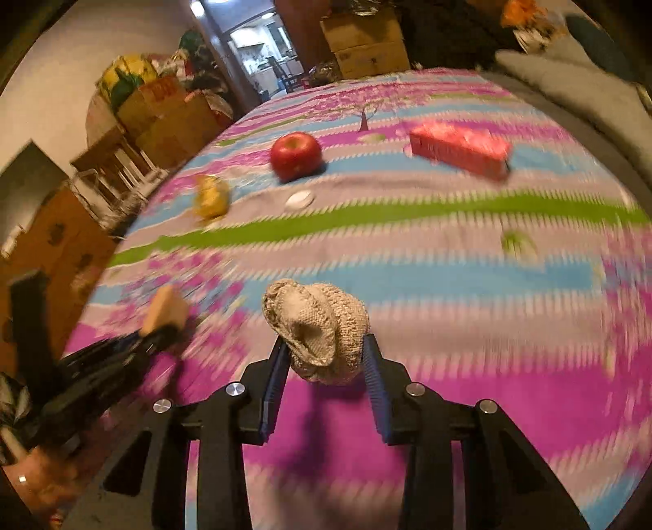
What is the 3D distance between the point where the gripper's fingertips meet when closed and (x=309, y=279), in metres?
0.090

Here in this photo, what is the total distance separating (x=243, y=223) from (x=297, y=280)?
0.138 metres

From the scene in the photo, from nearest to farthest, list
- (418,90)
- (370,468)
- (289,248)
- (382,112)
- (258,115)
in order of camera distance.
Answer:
(370,468) < (289,248) < (382,112) < (418,90) < (258,115)

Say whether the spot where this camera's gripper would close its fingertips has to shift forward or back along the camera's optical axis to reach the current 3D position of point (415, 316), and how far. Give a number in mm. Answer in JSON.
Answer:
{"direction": "forward", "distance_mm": 30}

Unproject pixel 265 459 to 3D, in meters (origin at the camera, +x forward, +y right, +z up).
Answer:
(0.123, -0.038, -0.113)

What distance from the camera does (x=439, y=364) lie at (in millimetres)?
134

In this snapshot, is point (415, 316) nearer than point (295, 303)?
No

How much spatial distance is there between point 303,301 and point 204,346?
135 millimetres

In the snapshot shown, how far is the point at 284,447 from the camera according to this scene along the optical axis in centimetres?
12.6

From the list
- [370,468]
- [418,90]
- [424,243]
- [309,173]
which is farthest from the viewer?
[418,90]

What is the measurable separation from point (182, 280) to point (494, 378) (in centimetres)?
31.7

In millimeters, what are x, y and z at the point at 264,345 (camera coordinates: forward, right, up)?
(182, -47, -51)

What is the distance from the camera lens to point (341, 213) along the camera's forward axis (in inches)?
9.99

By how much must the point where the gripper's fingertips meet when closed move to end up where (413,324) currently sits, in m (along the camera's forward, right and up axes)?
(0.027, 0.057, 0.006)

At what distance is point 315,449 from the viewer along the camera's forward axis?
0.122 meters

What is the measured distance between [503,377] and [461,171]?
0.229 metres

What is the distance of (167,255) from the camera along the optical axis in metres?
0.316

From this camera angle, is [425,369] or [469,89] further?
[469,89]

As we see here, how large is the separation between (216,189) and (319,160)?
0.157 metres

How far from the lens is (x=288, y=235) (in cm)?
25.8

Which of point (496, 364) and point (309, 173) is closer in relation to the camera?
point (496, 364)

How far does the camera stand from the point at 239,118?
61.80 inches

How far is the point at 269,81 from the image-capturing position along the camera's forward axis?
3302 millimetres

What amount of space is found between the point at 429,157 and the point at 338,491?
1.126 feet

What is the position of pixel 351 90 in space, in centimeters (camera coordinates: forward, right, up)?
(64.4, 8.5, 61.1)

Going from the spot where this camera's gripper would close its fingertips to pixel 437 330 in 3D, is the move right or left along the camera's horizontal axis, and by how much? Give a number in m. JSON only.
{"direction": "right", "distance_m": 0.071}

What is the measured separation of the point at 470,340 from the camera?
5.36 inches
